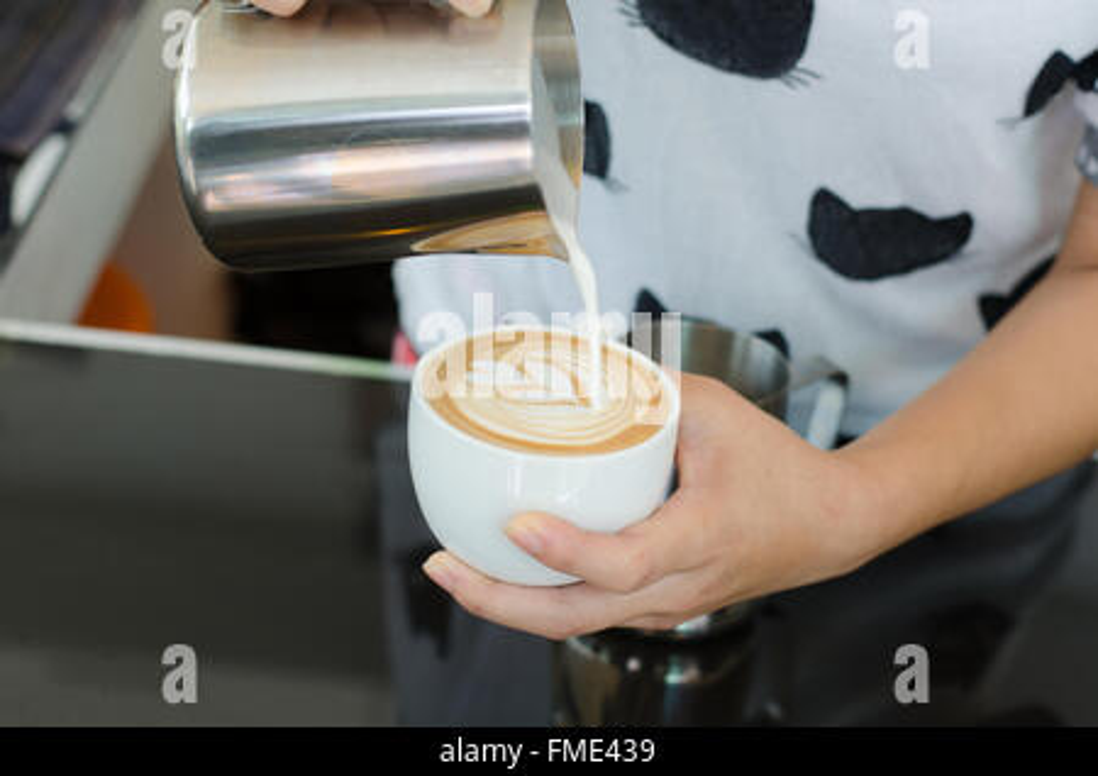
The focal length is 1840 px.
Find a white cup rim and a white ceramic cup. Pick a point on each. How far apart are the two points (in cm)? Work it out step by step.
White cup rim: pixel (540, 455), depth ≈ 66.2 cm
White ceramic cup: pixel (528, 484), depth ≈ 66.5 cm
Gap in the image plane ≈ 1.2 cm
Depth gap = 66.5 - 66.2 = 0.3 cm
Total distance = √(gap in the image plane² + depth gap²) = √(1.2² + 0.3²) = 1.2 cm
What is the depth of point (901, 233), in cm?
88.2
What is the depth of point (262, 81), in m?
0.639
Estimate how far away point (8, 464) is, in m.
0.874
